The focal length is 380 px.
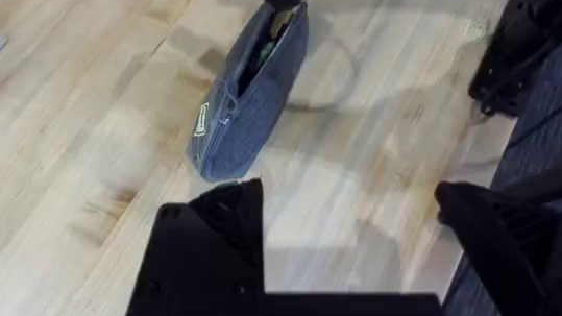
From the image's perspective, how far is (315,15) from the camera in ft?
1.71

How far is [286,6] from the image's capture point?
36.9cm

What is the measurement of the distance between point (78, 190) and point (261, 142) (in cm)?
22.0

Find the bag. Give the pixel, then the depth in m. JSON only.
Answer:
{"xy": [247, 105], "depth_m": 0.380}

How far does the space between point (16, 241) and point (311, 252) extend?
13.05 inches

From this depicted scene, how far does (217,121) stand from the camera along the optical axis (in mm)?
373

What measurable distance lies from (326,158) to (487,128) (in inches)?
8.14

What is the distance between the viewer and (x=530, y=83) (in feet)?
1.61

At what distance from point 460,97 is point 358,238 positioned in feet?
0.75

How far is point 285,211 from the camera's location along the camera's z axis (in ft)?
1.45

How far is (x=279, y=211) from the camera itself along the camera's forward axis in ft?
1.44

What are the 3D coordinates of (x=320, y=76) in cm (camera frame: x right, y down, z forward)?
(5.1, -10.5, 49.5)

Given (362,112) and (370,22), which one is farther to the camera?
(370,22)

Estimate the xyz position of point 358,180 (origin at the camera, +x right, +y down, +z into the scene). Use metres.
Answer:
(0.092, 0.027, 0.457)

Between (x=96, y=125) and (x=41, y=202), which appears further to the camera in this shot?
(x=96, y=125)

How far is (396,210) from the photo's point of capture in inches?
17.68

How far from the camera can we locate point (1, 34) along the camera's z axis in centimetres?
47.2
